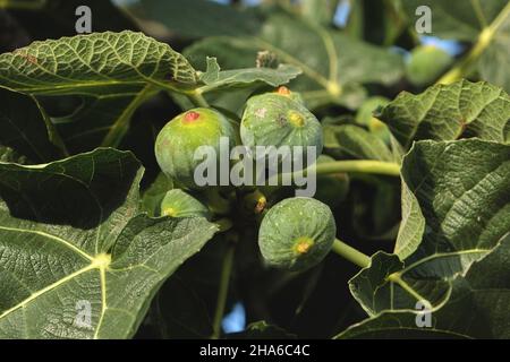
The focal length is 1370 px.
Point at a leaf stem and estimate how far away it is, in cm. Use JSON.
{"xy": [346, 167], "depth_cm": 67.9}
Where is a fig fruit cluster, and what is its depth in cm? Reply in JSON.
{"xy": [255, 128], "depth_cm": 61.5}
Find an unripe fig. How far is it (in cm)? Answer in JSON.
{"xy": [189, 141], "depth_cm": 60.6}
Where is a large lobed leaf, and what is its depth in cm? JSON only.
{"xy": [307, 57], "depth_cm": 89.1}
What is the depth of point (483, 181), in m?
0.641
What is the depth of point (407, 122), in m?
0.694
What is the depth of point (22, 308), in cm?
61.5
